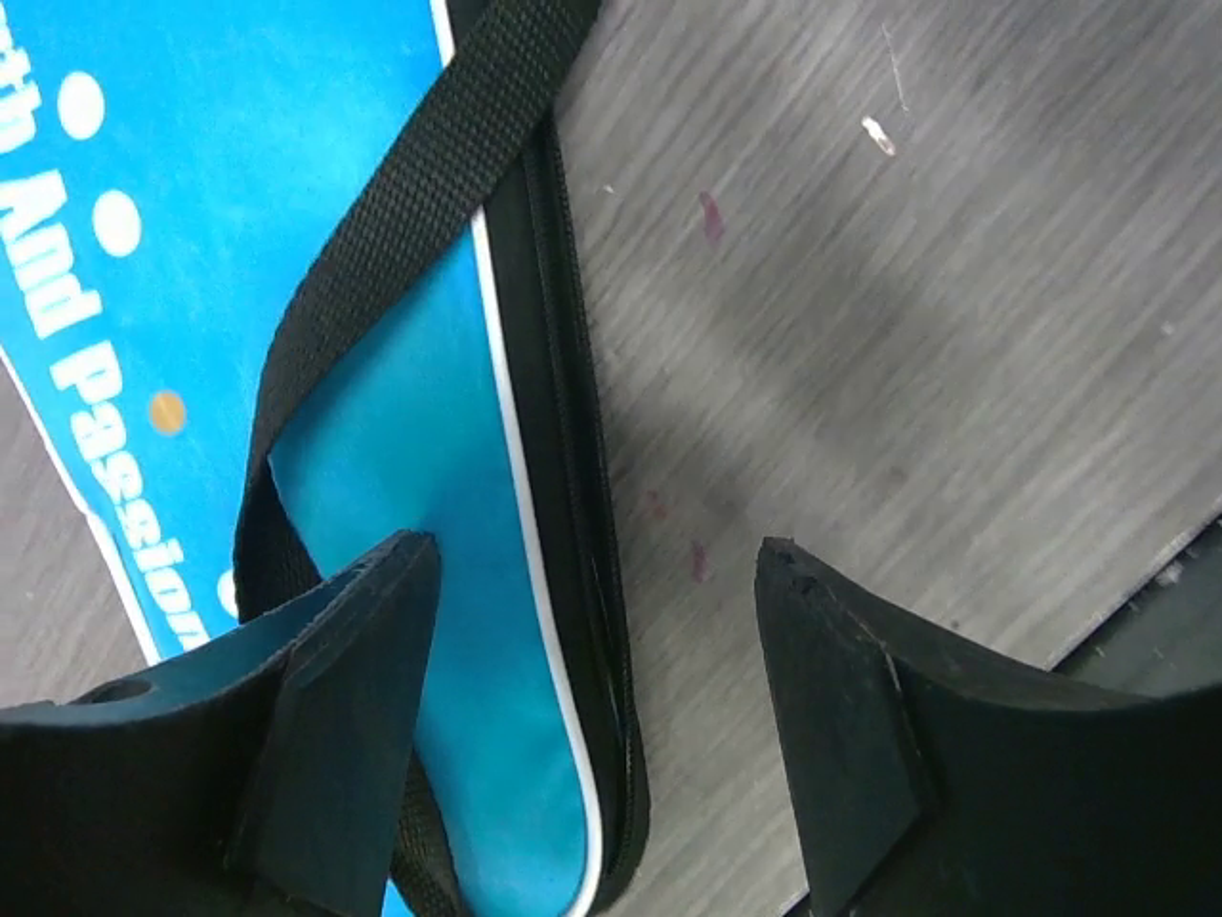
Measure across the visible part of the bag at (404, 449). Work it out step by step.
True size ≈ 11.5 cm
Opposite edges: (66, 471), (600, 437)
Size in the image = √((600 - 66)² + (471 - 437)²) = 535 px
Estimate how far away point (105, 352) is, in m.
0.151
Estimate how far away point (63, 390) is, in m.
0.155
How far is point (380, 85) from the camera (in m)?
0.133
